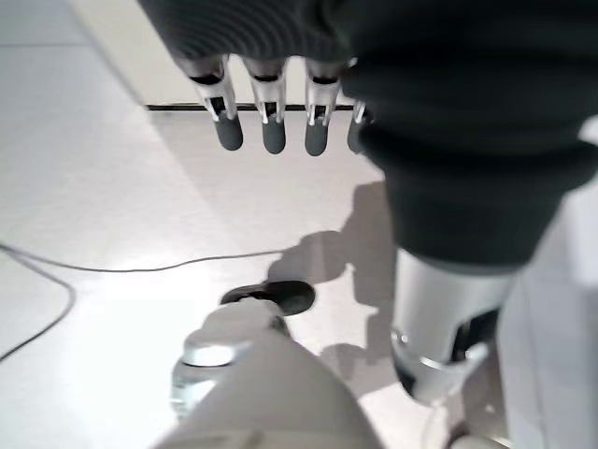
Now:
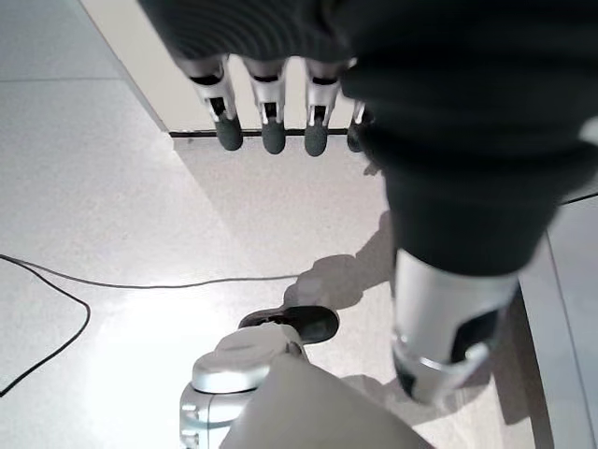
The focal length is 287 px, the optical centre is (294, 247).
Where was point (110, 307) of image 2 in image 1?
[89, 288]
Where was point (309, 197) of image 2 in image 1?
[290, 175]
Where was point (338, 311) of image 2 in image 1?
[317, 285]
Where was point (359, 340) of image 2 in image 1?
[337, 312]
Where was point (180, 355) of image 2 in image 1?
[164, 331]
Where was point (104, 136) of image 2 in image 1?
[73, 107]
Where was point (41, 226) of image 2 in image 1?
[11, 204]
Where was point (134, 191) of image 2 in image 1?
[108, 167]
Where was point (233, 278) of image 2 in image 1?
[214, 256]
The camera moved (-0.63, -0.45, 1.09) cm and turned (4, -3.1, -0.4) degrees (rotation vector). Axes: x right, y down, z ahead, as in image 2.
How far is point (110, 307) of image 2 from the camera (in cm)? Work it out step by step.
In image 1: (89, 288)
Lens distortion: small
With the camera's turn undone = (89, 288) rotated by (-4, 3.1, 0.4) degrees = (109, 305)
Shift in y = 305 - 307 = -2 px, too small to triangulate
Depth ≈ 59.0 cm
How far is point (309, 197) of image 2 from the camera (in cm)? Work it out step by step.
In image 1: (290, 175)
Lens distortion: small
With the camera's turn undone = (290, 175) rotated by (-4, 3.1, 0.4) degrees = (306, 196)
Shift in x = 306 - 309 = -3 px, too small to triangulate
Depth ≈ 62.8 cm
